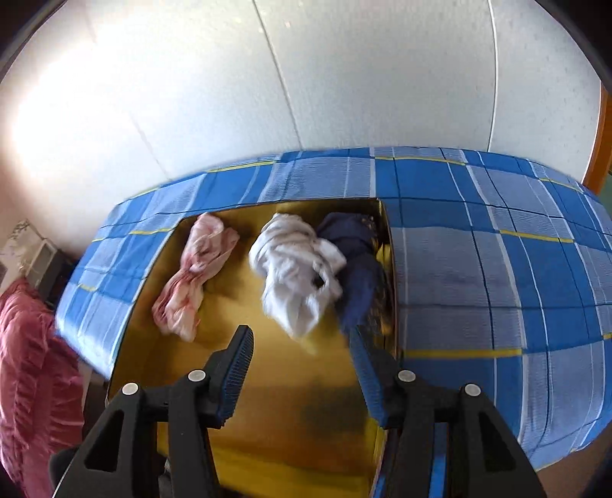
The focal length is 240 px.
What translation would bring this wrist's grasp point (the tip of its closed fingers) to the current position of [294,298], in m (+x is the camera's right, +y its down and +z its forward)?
(-0.007, -0.012, 0.054)

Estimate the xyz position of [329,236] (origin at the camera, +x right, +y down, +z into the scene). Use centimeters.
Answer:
(2.7, -3.0, 22.3)

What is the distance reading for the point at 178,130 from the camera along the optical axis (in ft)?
1.388

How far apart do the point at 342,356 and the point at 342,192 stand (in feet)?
0.745

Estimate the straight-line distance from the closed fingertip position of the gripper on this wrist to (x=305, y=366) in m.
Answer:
0.094

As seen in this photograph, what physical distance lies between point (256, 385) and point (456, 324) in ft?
0.657

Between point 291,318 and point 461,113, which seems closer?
point 291,318

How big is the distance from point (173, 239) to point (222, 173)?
0.720 ft

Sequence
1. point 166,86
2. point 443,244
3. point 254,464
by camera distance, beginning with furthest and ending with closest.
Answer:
1. point 166,86
2. point 443,244
3. point 254,464

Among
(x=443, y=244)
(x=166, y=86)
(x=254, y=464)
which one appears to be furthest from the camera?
(x=166, y=86)

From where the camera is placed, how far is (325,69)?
289 mm

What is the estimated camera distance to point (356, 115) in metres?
0.352

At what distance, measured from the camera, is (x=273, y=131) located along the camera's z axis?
411mm

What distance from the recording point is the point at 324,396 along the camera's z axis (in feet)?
0.601

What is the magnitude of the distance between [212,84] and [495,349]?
1.925 feet

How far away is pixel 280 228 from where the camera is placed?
0.219 metres

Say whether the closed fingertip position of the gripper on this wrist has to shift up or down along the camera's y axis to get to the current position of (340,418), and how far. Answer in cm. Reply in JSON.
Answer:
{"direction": "down", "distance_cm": 9.1}

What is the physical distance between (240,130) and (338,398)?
0.490 metres

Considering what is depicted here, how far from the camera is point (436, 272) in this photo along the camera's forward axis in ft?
0.720

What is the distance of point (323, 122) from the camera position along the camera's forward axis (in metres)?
0.377

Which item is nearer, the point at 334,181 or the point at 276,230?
the point at 276,230

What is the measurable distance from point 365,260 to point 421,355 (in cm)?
10.0

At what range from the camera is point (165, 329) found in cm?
23.2

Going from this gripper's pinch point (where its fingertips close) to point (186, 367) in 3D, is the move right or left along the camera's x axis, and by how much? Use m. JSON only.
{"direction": "left", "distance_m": 0.132}

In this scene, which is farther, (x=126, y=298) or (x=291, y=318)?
(x=126, y=298)

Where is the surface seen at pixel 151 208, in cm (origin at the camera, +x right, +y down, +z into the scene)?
(-36.6, -14.4, 47.8)

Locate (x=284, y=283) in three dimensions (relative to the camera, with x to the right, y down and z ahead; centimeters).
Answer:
(-1.3, 1.3, 18.7)
